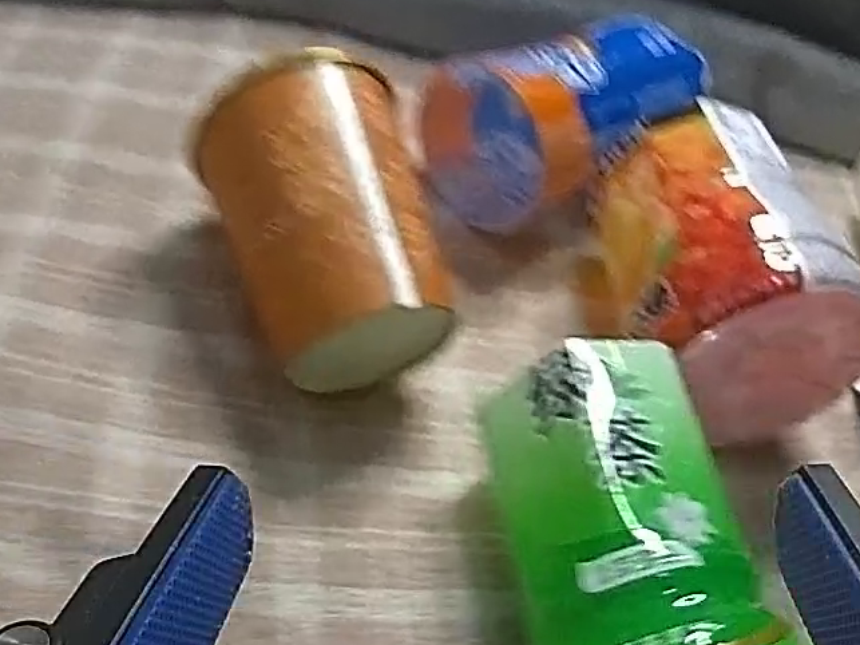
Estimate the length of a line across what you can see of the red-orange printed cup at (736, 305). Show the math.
True span: about 11.0 cm
Edges: (626, 151), (813, 414)
Span in pixels = sqrt((813 - 626)^2 + (414 - 151)^2) = 323 px
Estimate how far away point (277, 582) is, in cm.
19.2
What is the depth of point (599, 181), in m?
0.30
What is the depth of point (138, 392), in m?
0.21
